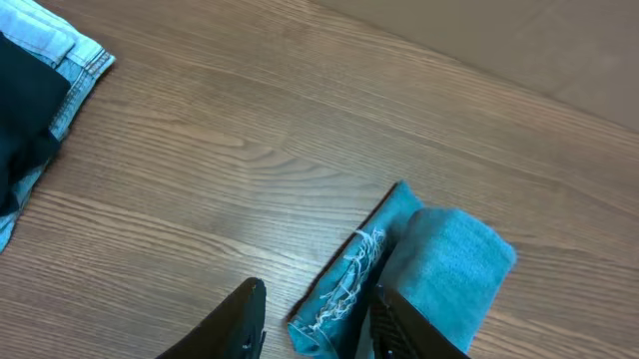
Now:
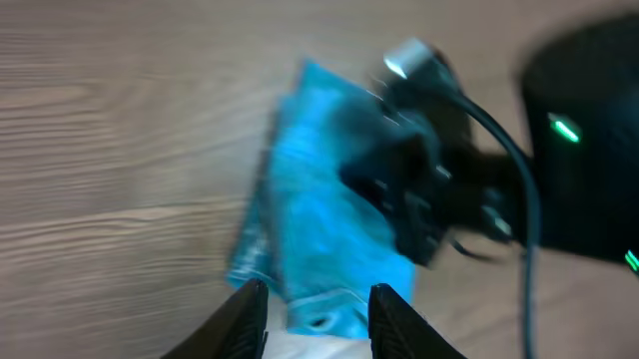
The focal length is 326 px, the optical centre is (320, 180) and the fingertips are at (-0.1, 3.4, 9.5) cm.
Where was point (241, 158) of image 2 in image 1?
[330, 233]
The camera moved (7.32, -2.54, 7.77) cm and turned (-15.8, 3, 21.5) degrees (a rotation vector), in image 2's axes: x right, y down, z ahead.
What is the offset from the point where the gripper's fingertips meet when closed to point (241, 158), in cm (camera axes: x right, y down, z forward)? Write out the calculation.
Same point in image 1: (330, 233)
Lens distortion: small
Without the rotation = (330, 233) rotated by (15.8, -3, -21.5) degrees = (315, 140)
Disparity in x = 315 - 241 = 74 px
Pixels from centre = 315 - 320 = -5 px
Depth = (focal length * move right - pixels from centre * move ahead) / disparity = (326 * 7.32 - (-5) * 7.77) / 74 = (2386.32 - (-38.85)) / 74 = 2425.17 / 74 = 32.8 cm
Right of the camera = (x - centre x) * depth / focal length = (241 - 320) * 32.8 / 326 = -7.9 cm
Down from the camera = (y - centre y) * depth / focal length = (158 - 180) * 32.8 / 326 = -2.2 cm
From the fingertips = (right, down, depth) - fingertips = (-7.9, -2.2, 32.8) - (-0.1, 3.4, 9.5) = (-7.8, -5.6, 23.3) cm
Would the fingertips close on that exact spot? no
